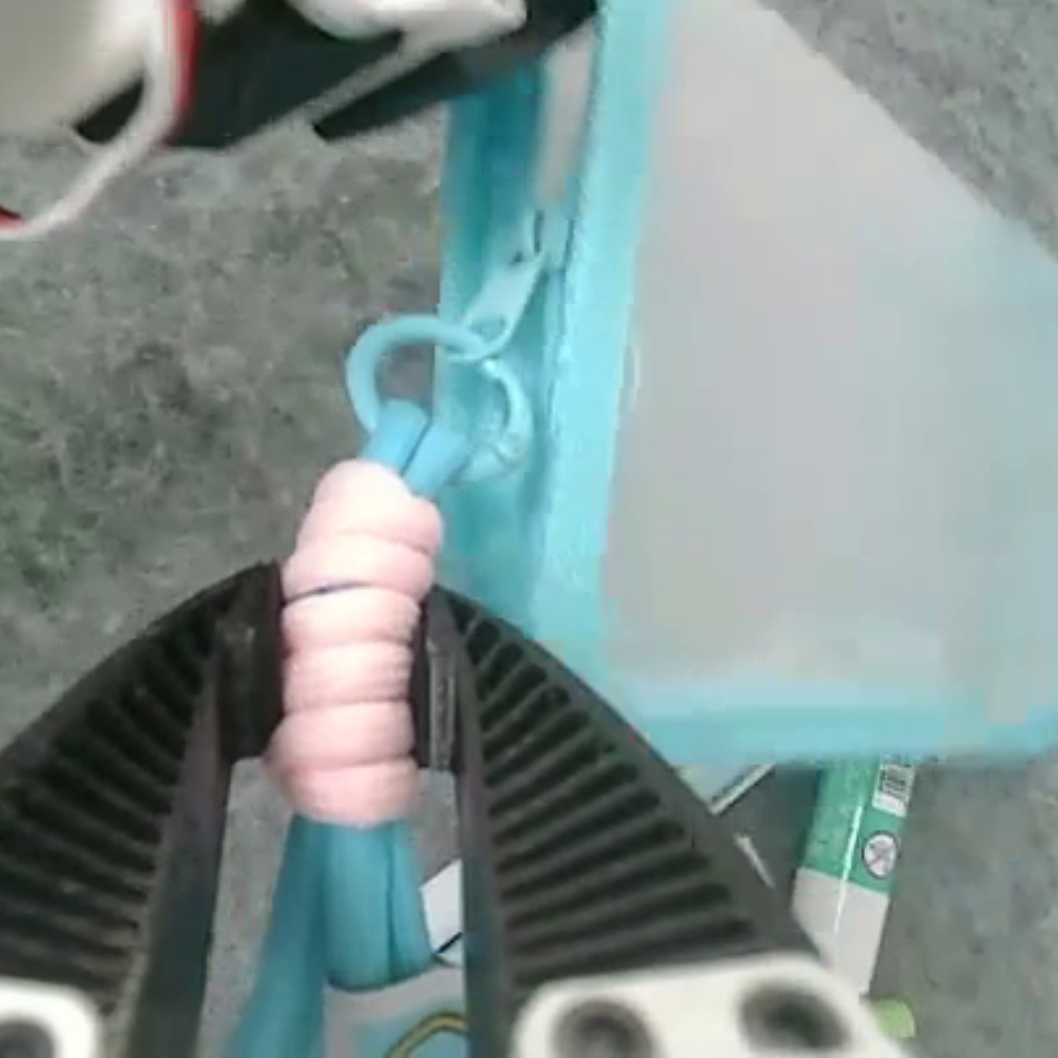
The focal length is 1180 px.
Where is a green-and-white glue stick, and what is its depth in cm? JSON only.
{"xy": [844, 886], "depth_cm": 27.0}
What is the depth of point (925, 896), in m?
0.278
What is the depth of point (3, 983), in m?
0.077
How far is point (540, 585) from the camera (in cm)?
17.0
